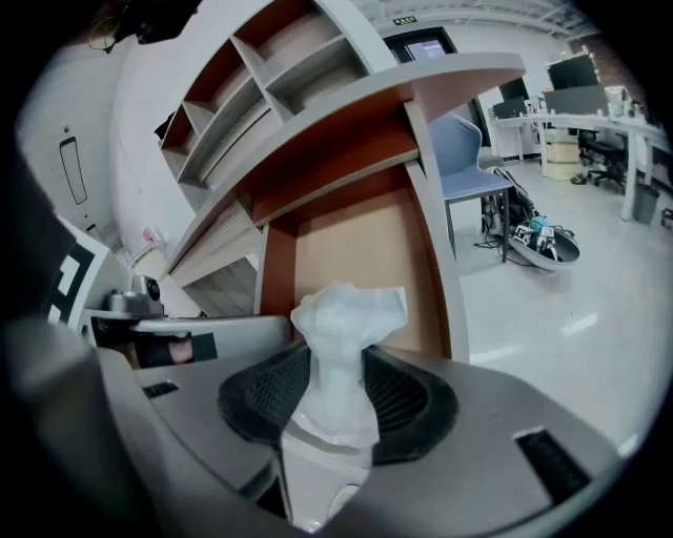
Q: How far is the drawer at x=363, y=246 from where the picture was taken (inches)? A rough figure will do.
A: 7 inches from the camera.
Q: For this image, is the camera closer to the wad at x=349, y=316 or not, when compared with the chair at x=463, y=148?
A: yes
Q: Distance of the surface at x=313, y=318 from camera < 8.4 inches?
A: yes
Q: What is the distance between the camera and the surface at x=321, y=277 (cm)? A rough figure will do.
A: The surface at x=321, y=277 sits about 21 centimeters away.
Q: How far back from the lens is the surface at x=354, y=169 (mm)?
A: 131 millimeters or so.
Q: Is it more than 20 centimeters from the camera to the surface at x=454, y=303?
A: no
